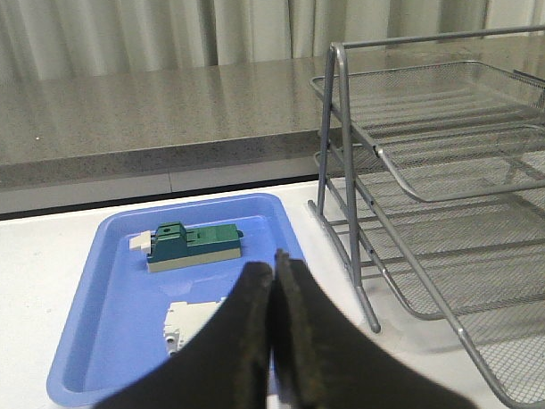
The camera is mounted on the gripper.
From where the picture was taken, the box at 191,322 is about forty-three centimetres away.
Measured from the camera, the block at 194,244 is fifty-six centimetres away.
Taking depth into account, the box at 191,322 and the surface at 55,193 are forty-two centimetres apart.
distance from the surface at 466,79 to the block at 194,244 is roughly forty-nine centimetres
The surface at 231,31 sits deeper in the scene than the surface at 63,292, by seventy-three centimetres.
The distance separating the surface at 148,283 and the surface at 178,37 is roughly ninety-seven centimetres.
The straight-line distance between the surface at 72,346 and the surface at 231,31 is one hundred seven centimetres.
